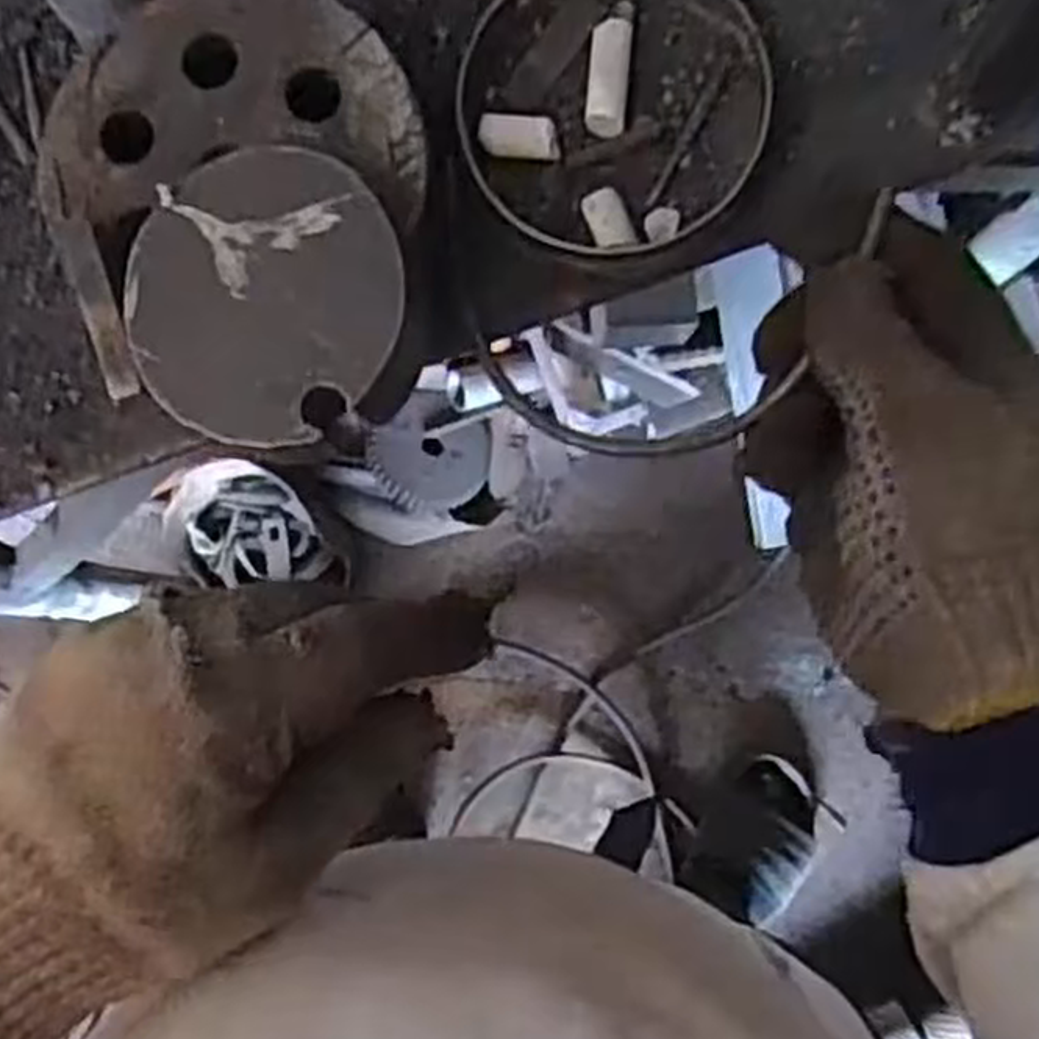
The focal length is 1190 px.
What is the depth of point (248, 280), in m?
0.29
